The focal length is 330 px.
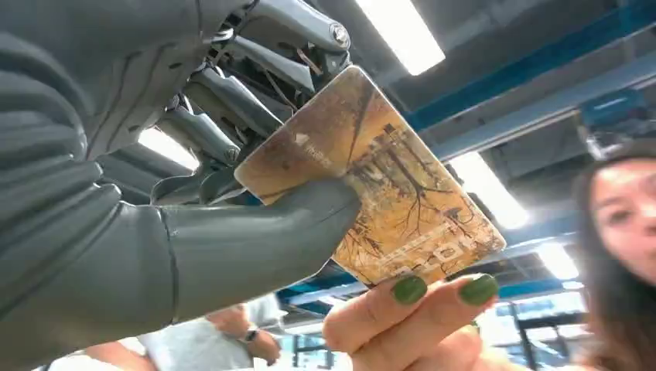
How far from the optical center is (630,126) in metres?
1.62

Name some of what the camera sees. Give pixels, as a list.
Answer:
- card (386, 193)

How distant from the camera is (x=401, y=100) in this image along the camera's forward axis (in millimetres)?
2322

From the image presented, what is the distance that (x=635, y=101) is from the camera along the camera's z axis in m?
1.55

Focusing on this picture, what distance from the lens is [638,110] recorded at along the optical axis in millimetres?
1572
